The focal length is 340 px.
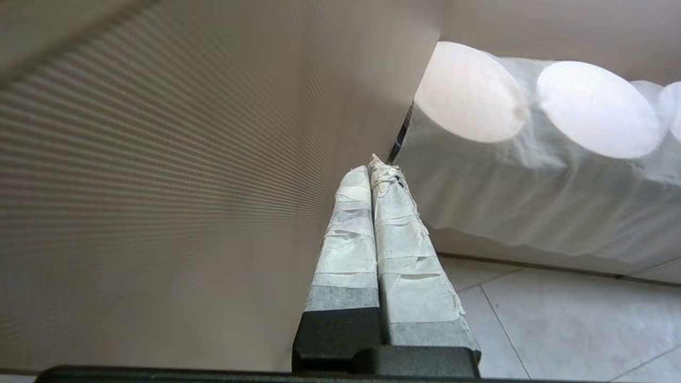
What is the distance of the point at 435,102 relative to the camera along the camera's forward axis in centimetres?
61.0

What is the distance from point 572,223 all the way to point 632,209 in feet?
0.358

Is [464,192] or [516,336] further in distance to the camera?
[516,336]

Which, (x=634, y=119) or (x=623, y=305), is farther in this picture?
(x=623, y=305)

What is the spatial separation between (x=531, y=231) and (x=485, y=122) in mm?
340

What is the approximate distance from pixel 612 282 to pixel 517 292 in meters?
0.334

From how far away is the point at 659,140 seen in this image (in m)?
0.650

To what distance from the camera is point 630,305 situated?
1.022m

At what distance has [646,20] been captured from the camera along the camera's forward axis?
0.734 metres

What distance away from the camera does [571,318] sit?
98.0 cm

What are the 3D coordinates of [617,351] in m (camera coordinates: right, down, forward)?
(0.769, 0.443, 0.946)

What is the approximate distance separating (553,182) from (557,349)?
0.564 m

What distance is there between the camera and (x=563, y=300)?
1.003m

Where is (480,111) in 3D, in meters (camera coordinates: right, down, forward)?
(0.251, -0.149, 0.625)

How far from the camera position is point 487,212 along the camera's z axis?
742mm

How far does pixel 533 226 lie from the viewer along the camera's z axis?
0.784 metres

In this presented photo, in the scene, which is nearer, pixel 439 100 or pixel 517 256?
pixel 439 100

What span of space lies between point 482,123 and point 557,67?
274 millimetres

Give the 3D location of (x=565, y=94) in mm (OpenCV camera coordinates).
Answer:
(444, -197, 677)

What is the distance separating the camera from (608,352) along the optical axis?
941 mm

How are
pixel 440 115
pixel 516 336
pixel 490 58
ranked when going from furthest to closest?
pixel 516 336 → pixel 490 58 → pixel 440 115

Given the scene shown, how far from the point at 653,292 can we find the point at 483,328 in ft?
1.971

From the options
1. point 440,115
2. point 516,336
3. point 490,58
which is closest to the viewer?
point 440,115
